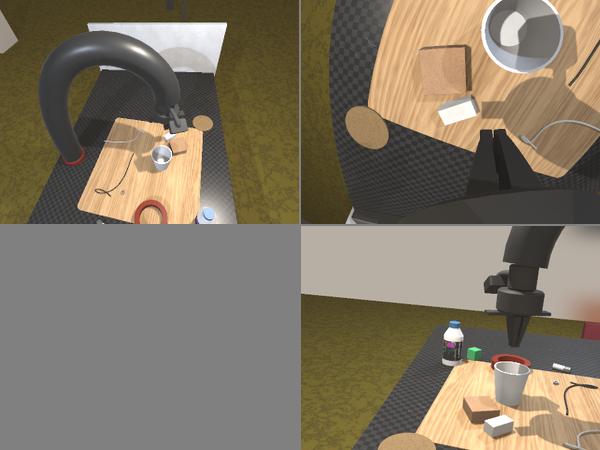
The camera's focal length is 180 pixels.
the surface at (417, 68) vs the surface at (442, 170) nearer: The surface at (417, 68)
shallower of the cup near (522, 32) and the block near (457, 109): The cup
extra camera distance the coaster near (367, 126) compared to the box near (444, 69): 8 cm
